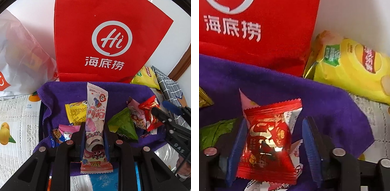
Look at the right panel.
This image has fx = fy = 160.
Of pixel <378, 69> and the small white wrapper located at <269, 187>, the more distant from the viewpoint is pixel <378, 69>.
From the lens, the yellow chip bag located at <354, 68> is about 9.8 in away.
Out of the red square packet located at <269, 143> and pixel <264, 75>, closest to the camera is the red square packet located at <269, 143>.
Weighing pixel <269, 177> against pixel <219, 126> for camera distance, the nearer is pixel <269, 177>.
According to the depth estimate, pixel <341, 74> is 9.6 in from the camera.
